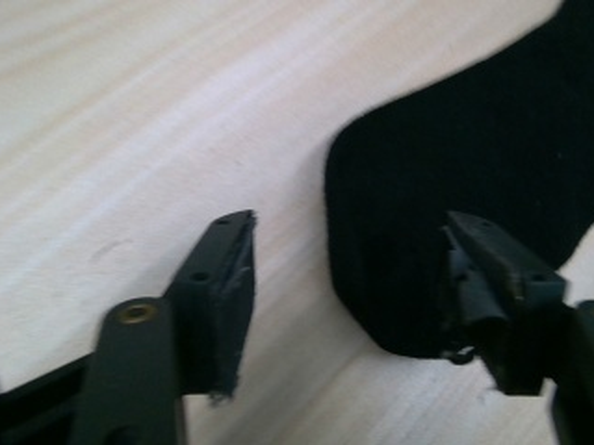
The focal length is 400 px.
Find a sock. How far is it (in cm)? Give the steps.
Location: (524, 143)
Endpoints: (464, 71), (584, 231)
Apparent size = sqrt((584 - 464)**2 + (231 - 71)**2) = 200 px
Physical size ~ 7.9 cm
Distance = focal length * physical size / apparent size = 400 * 7.9 / 200 = 15.8 cm
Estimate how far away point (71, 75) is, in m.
0.14
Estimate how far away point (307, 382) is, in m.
0.12
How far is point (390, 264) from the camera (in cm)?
11.8
